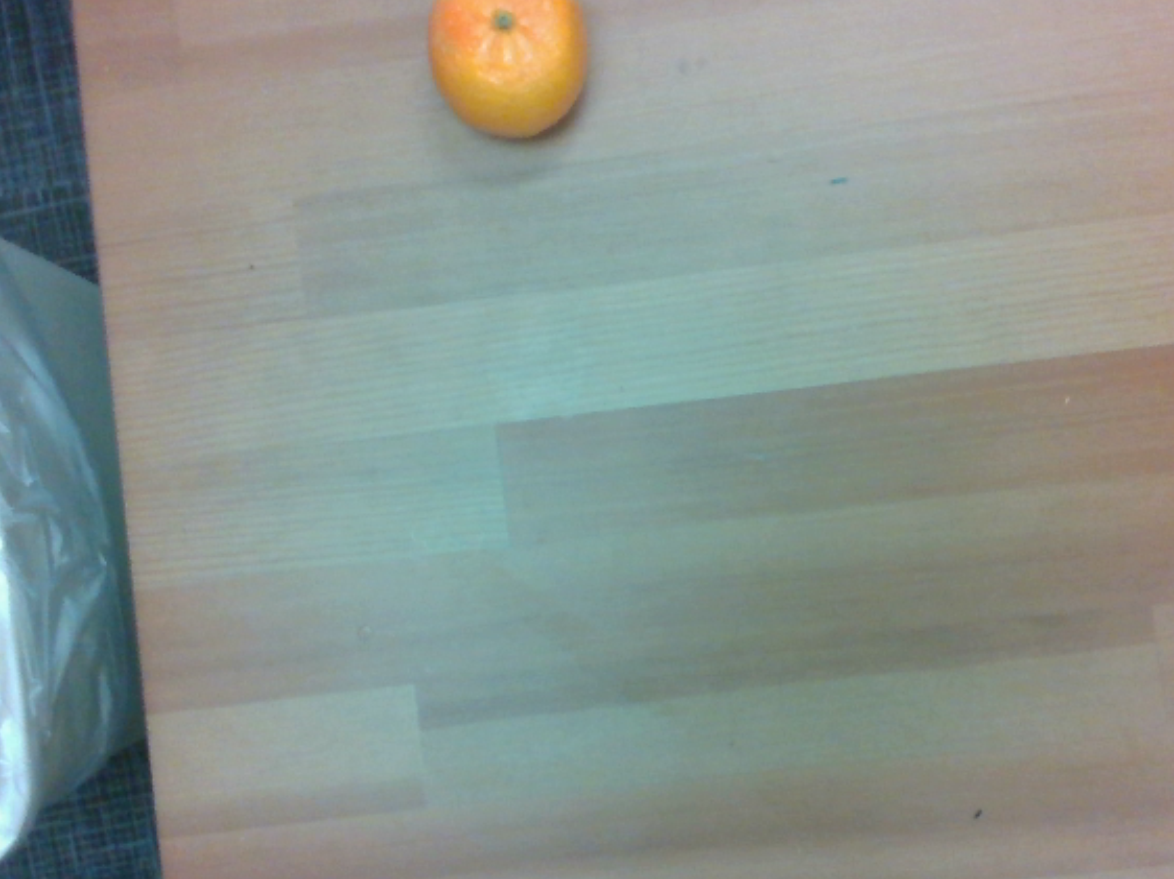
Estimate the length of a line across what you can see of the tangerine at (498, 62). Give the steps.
Actual span ≈ 4.8 cm
Edge pixels: (431, 62), (585, 62)
Span in pixels = 585 − 431 = 154 px
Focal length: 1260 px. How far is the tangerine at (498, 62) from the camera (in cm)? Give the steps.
Distance = focal length × actual span / span in pixels = 1260 × 4.8 / 154 = 39.3 cm
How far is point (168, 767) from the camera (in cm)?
42.0
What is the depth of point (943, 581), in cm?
41.7
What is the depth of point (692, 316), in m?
0.422
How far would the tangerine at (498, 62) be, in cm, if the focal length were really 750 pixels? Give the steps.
Distance = focal length × actual span / span in pixels = 750 × 4.8 / 154 = 23.4 cm
